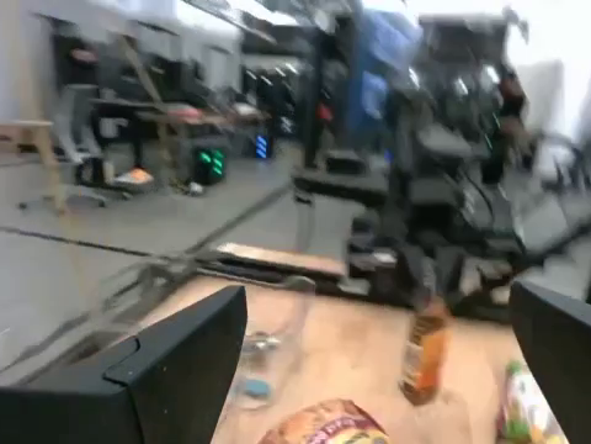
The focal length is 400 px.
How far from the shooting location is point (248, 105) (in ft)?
18.26

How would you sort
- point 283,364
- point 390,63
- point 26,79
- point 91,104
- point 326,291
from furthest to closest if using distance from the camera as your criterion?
point 26,79, point 91,104, point 390,63, point 326,291, point 283,364

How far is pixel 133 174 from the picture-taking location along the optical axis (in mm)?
4364

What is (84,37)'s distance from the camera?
4962 millimetres

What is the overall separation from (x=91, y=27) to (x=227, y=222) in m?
3.09

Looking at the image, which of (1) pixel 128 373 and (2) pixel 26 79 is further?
(2) pixel 26 79

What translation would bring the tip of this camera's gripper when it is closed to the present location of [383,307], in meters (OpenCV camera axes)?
(0.140, 0.137, 0.609)

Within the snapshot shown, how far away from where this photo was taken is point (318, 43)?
1.13 m

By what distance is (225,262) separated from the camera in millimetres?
828

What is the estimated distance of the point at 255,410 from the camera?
0.47 m

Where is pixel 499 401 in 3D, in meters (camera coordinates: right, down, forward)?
(0.266, 0.235, 0.490)

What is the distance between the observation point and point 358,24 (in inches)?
39.18

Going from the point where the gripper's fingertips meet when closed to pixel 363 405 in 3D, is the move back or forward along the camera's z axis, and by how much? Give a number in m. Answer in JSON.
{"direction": "forward", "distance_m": 0.373}

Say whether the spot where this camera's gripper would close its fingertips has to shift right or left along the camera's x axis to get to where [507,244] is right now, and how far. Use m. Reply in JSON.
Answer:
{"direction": "right", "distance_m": 0.201}

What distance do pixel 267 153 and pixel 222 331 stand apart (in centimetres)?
584.9

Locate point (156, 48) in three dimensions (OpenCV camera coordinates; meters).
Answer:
(-1.704, -2.150, 5.166)

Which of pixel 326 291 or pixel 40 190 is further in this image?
pixel 40 190

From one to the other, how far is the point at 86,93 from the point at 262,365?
144.90 inches

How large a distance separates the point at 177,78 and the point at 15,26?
202.9 cm

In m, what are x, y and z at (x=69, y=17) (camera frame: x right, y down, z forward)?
(-2.591, -2.355, 4.901)

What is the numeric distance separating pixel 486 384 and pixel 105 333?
0.53 metres

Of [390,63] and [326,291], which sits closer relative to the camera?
[326,291]

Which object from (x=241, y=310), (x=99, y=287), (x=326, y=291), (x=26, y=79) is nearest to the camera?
(x=241, y=310)

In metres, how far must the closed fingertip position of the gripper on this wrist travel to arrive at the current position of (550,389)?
0.05

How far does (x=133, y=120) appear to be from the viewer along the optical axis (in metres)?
4.08

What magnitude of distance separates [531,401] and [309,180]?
830mm

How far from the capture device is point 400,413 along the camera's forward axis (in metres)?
0.47
